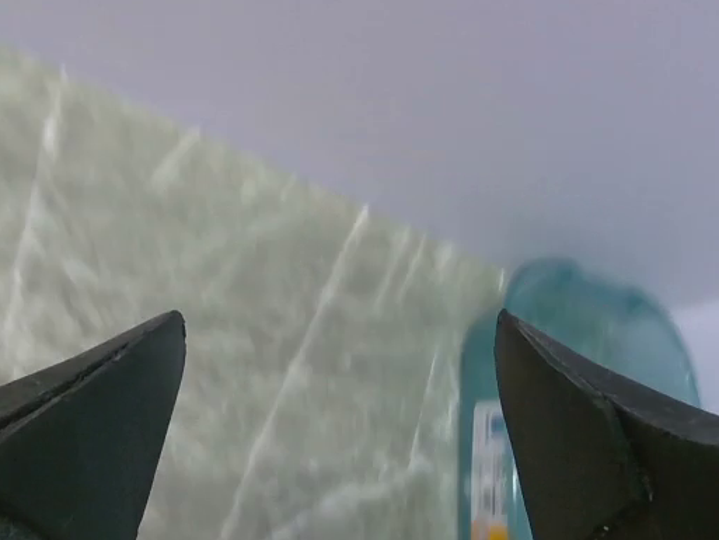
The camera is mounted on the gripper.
Judging by eye, point (459,420) is 18.0in from the camera.
The distance between the lens and point (489,145) is 14.9in.
In this image, the depth of point (544,2) is roughly 10.7in.
Comparing point (467,393) with point (442,10), the nearer to the camera is point (442,10).
